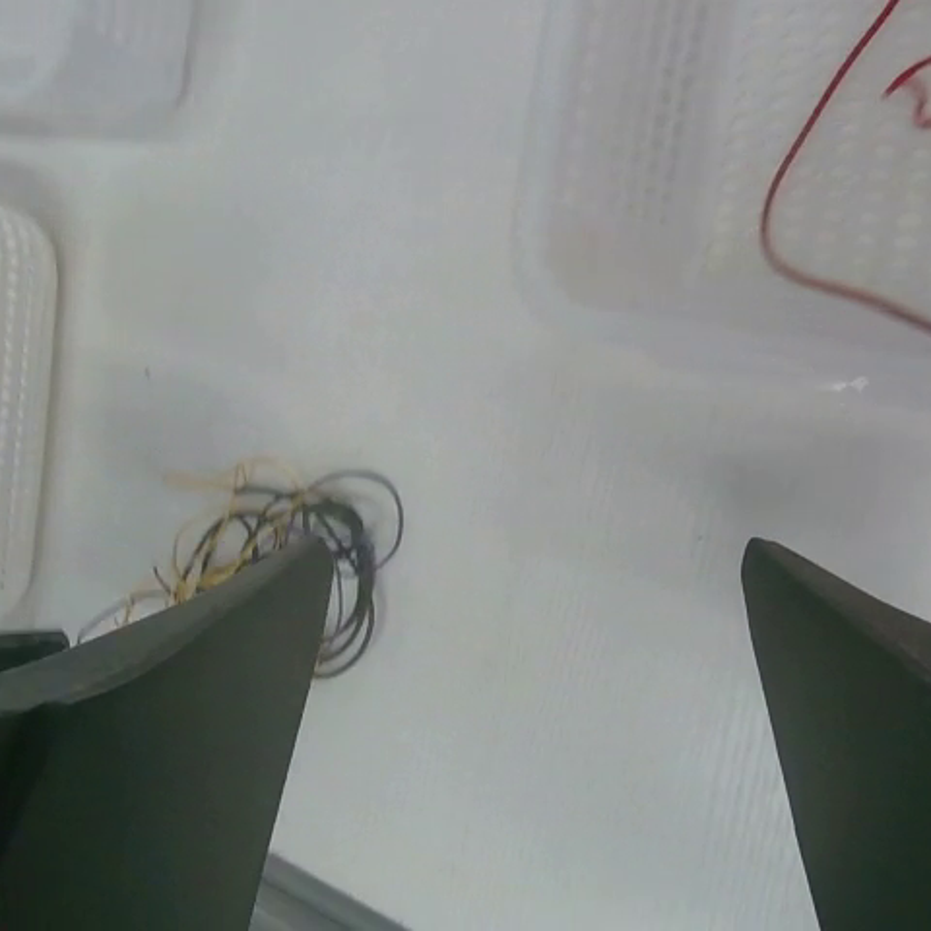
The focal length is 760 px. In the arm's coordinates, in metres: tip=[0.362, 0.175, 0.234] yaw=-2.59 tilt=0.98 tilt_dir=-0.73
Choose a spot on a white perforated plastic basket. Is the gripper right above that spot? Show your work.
White perforated plastic basket: at (672, 105)
Where the gripper would land: (739, 516)
Gap right in the image ≈ -0.029 m
Gap up in the image ≈ 0.205 m
Image right, in the arm's axes = (cos(yaw), sin(yaw)) = (cos(-2.59), sin(-2.59)) = (-0.852, -0.524)
Image up, in the arm's axes = (-sin(yaw), cos(yaw)) = (0.524, -0.852)
Move = gap right · image right + gap up · image up = -0.029 · (-0.852, -0.524) + 0.205 · (0.524, -0.852) = (0.132, -0.159) m
Target = tip + move = (0.362, 0.175) + (0.132, -0.159) = (0.494, 0.016) m
Distance to move = √(0.132² + (-0.159)²) = 0.207 m
Lined up (within 0.02 m)? 0.207 ≥ 0.02, so no
